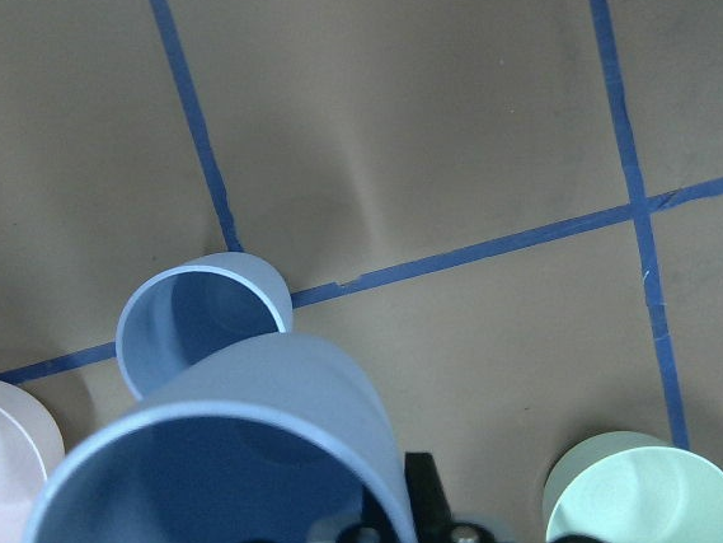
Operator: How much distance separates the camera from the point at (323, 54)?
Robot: Approx. 33.8 cm.
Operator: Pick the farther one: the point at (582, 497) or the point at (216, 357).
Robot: The point at (582, 497).
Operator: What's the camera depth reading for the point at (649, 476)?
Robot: Approx. 38.7 cm.
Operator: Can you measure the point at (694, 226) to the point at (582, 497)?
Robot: Approx. 18.9 cm.
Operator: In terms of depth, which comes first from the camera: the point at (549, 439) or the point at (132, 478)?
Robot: The point at (132, 478).
